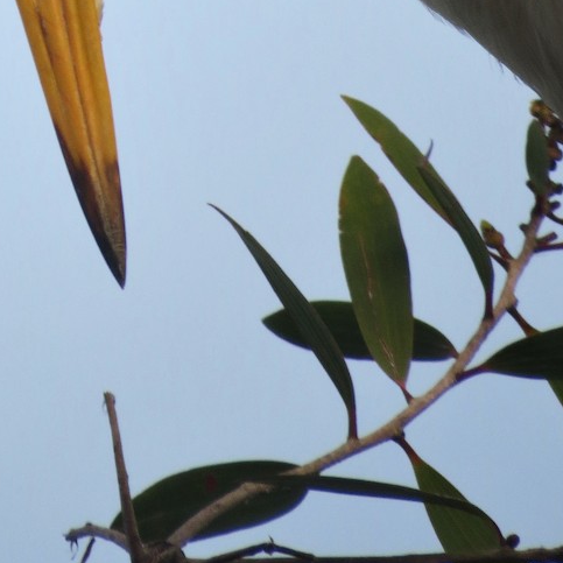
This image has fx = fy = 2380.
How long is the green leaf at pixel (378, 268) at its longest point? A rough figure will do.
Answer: Maybe 6 centimetres.
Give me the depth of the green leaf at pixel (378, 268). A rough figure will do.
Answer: I'd say 59 centimetres.
